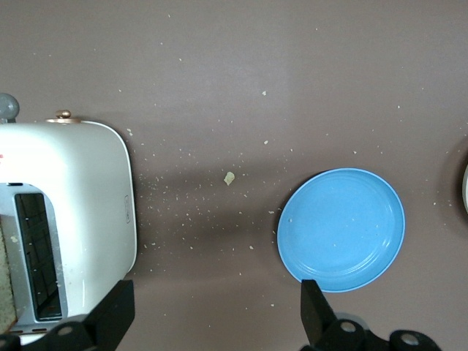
Question: Scanning this image left to right, as in English, would you reach the blue plate at column 341, row 229 after or before the centre?
a) before
b) after
Answer: b)

Question: Is the white toaster at column 74, row 212 lost if only the right half of the frame is kept?
a) yes
b) no
Answer: a)

